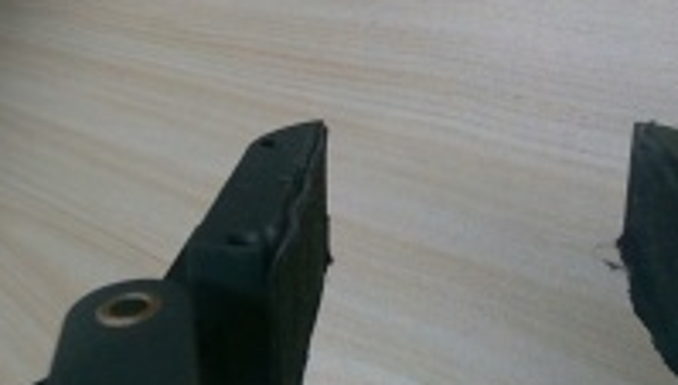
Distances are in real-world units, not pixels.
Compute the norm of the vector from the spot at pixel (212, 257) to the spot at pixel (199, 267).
0.2 cm
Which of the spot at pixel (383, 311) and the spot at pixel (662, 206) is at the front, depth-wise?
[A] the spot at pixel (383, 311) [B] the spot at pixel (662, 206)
B
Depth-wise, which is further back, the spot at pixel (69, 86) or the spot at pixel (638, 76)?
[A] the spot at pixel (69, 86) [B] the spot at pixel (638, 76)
A
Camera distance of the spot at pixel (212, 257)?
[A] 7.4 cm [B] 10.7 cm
A
